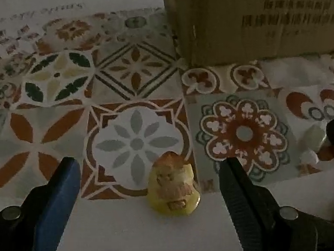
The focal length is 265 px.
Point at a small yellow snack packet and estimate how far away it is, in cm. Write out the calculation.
Pixel: (174, 187)
Edge pixels: (147, 183), (195, 183)
Apparent size = 195 - 147 = 48 px
Physical size ≈ 3.1 cm
Depth = focal length · physical size / apparent size = 265 · 3.1 / 48 = 17.1 cm
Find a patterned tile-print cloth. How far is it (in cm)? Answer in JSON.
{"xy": [50, 99], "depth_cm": 25.6}
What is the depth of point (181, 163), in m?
0.18
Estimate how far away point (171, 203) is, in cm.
15.8
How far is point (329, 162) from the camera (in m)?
0.18
